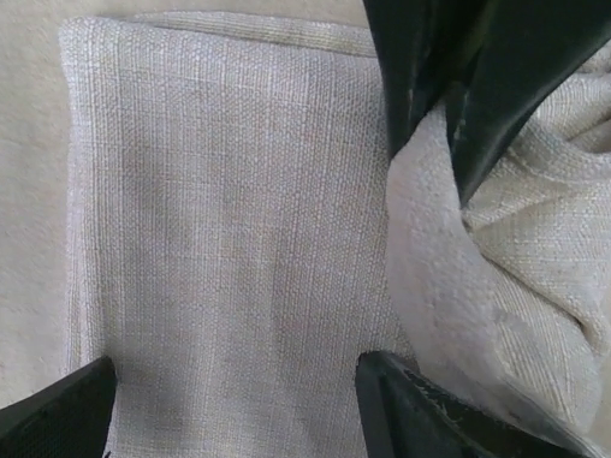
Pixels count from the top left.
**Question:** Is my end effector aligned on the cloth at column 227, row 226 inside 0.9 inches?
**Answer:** No.

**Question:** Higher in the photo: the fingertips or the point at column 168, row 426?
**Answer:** The fingertips.

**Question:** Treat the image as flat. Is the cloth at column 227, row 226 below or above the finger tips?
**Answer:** Above.

